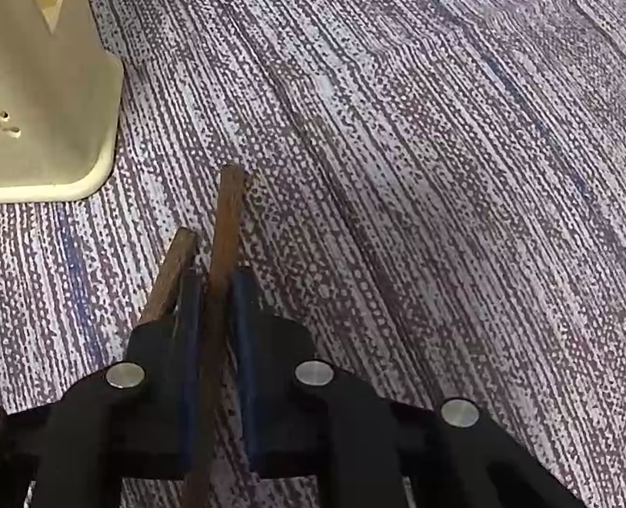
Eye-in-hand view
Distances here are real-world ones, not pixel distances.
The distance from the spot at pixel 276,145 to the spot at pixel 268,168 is nine millimetres.
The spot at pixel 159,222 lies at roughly one hundred thirty-seven millimetres from the camera.
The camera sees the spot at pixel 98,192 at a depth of one hundred thirty-nine millimetres.
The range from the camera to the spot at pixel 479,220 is one hundred forty-four millimetres.
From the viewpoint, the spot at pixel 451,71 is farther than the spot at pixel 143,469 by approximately ninety-four millimetres.
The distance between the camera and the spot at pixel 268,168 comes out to one hundred forty-five millimetres.
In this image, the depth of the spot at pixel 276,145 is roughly one hundred forty-eight millimetres.
